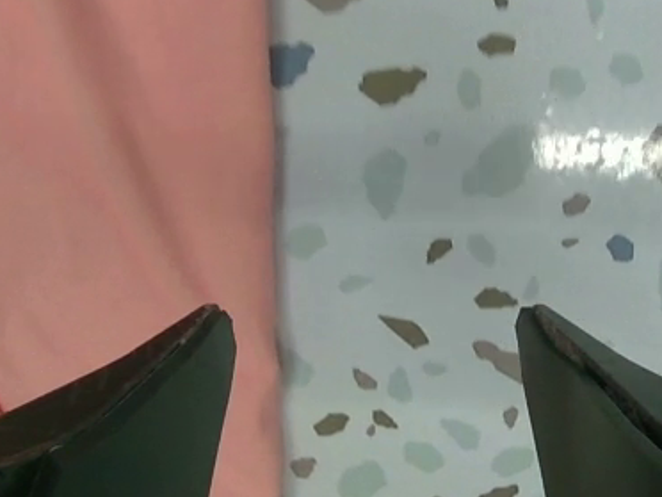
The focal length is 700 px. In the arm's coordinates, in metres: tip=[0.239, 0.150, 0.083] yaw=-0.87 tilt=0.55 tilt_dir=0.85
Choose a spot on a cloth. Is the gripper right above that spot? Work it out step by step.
Cloth: at (34, 120)
Spot straight below the gripper: (396, 217)
Error right in the image ~ -0.111 m
Error up in the image ~ 0.030 m
Image right, in the arm's axes = (cos(yaw), sin(yaw)) = (cos(-0.87), sin(-0.87)) = (0.645, -0.764)
Image up, in the arm's axes = (-sin(yaw), cos(yaw)) = (0.764, 0.645)
Move = error right * image right + error up * image up = -0.111 * (0.645, -0.764) + 0.030 * (0.764, 0.645) = (-0.049, 0.104) m
Goal = tip + move = (0.239, 0.150) + (-0.049, 0.104) = (0.190, 0.254) m
Distance to move = sqrt((-0.049)**2 + 0.104**2) = 0.115 m
Lined up (within 0.02 m)? 0.115 >= 0.02, so no
